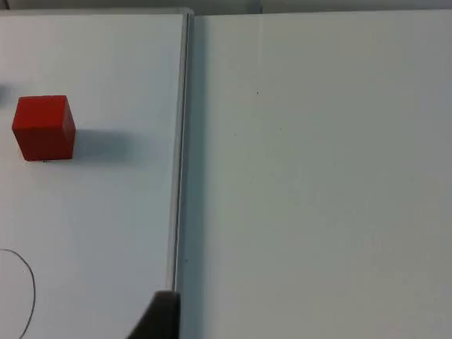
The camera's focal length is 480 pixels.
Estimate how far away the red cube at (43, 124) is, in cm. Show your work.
Real size: about 6.7 cm
Edge pixels: (42, 96), (45, 159)
Size in the image = sqrt((45 - 42)^2 + (159 - 96)^2) = 63 px
Depth = focal length * real size / size in the image = 480 * 6.7 / 63 = 51.0 cm
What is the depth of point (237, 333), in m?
0.401
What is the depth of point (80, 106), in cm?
58.9
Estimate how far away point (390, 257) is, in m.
0.445
